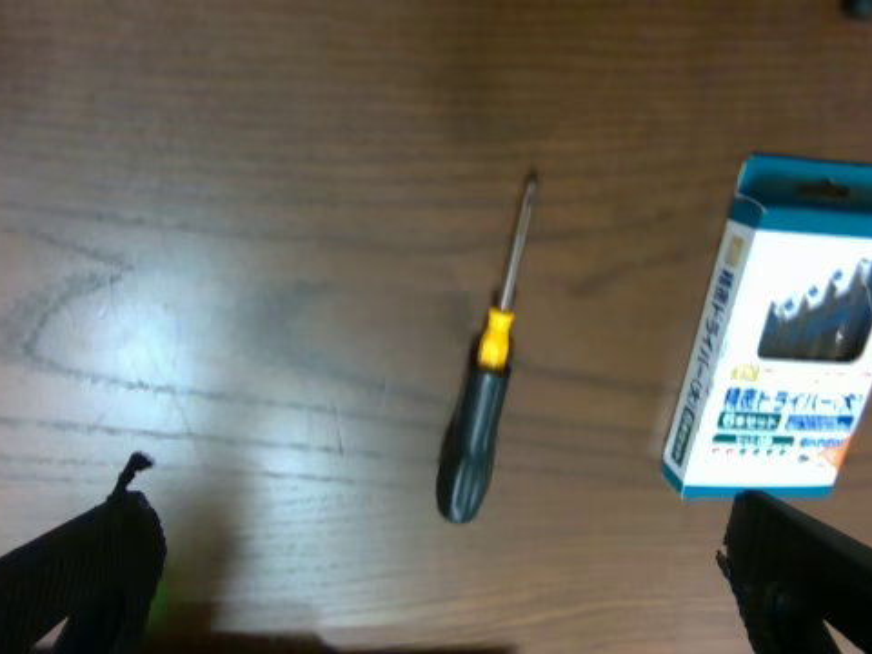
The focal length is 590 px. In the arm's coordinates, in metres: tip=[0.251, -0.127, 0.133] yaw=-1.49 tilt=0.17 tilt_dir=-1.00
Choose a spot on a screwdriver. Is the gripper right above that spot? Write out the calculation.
Screwdriver: pixel (469, 442)
Going straight down, the gripper lands at: (385, 284)
Gap right in the picture ≈ 0.032 m
Gap up in the picture ≈ -0.066 m
Picture right, in the arm's axes = (cos(yaw), sin(yaw)) = (cos(-1.49), sin(-1.49)) = (0.081, -0.997)
Picture up, in the arm's axes = (-sin(yaw), cos(yaw)) = (0.997, 0.081)
Move = gap right × picture right + gap up × picture up = 0.032 × (0.081, -0.997) + (-0.066) × (0.997, 0.081) = (-0.063, -0.037) m
Target = tip + move = (0.251, -0.127) + (-0.063, -0.037) = (0.188, -0.164) m
Distance to move = √((-0.063)² + (-0.037)²) = 0.073 m
Lined up (within 0.02 m)? 0.073 ≥ 0.02, so no
